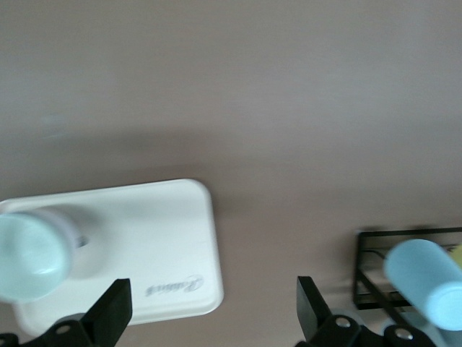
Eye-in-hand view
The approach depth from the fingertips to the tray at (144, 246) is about 25.0 cm.
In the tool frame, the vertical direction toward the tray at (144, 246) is down.
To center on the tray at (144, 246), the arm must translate left.
